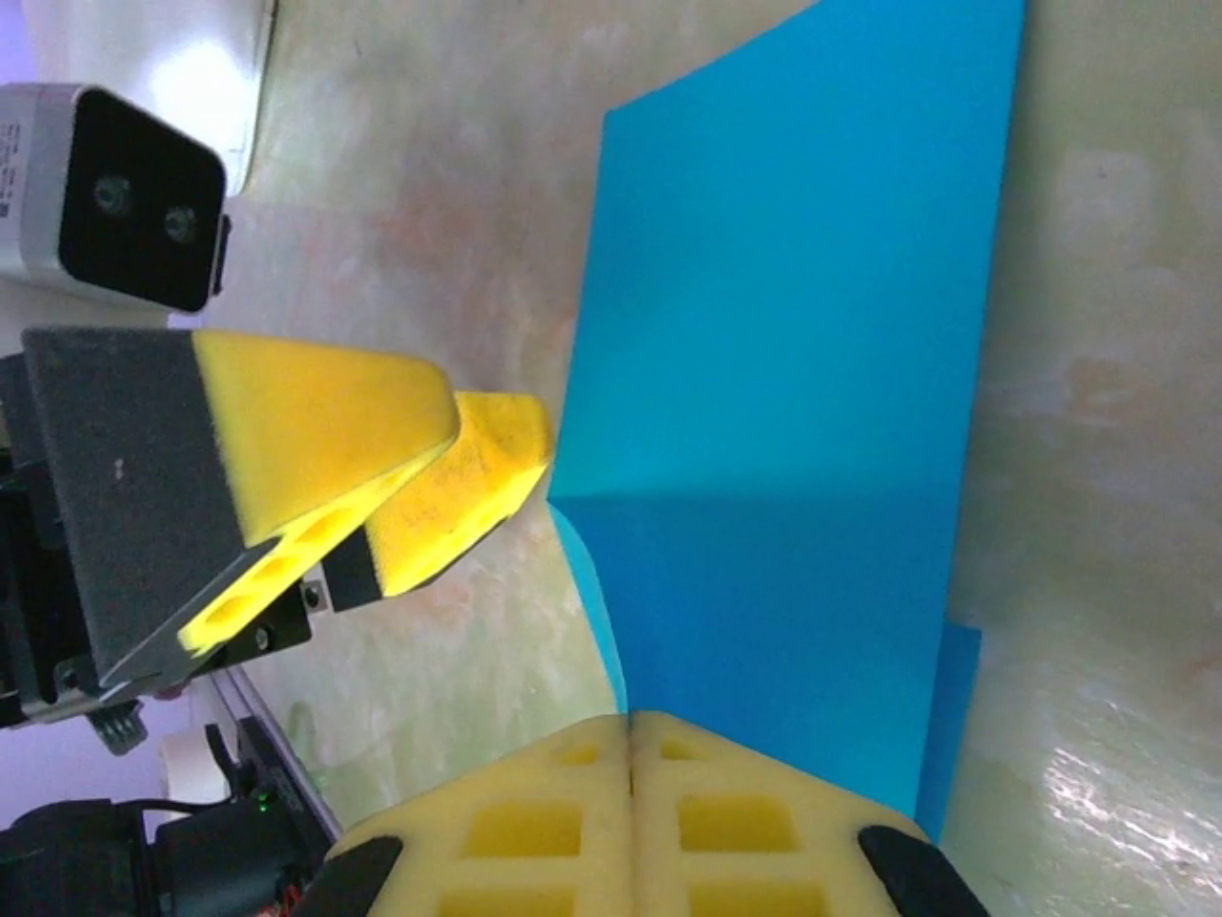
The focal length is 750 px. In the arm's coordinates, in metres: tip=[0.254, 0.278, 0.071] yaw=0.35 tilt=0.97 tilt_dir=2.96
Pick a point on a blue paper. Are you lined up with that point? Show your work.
Blue paper: at (774, 371)
Where the gripper would land, going straight down: (849, 677)
Error right in the image: about -0.015 m
Error up in the image: about 0.051 m
Image right, in the arm's axes = (cos(yaw), sin(yaw)) = (cos(0.35), sin(0.35)) = (0.939, 0.343)
Image up, in the arm's axes = (-sin(yaw), cos(yaw)) = (-0.343, 0.939)
Move = error right * image right + error up * image up = -0.015 * (0.939, 0.343) + 0.051 * (-0.343, 0.939) = (-0.032, 0.043) m
Target = tip + move = (0.254, 0.278) + (-0.032, 0.043) = (0.222, 0.321) m
Length of the move = sqrt((-0.032)^2 + 0.043^2) = 0.054 m
Lined up (within 0.02 m)? 0.054 >= 0.02, so no
